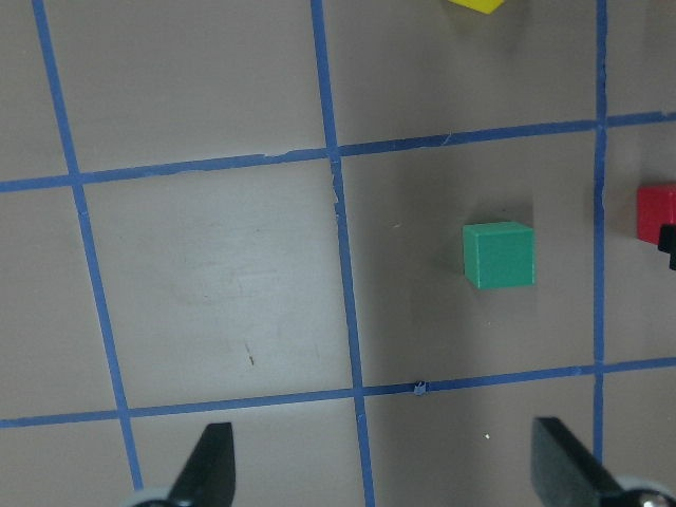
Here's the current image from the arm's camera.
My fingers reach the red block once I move 10.3 in to the right, 2.9 in up and 11.0 in forward.
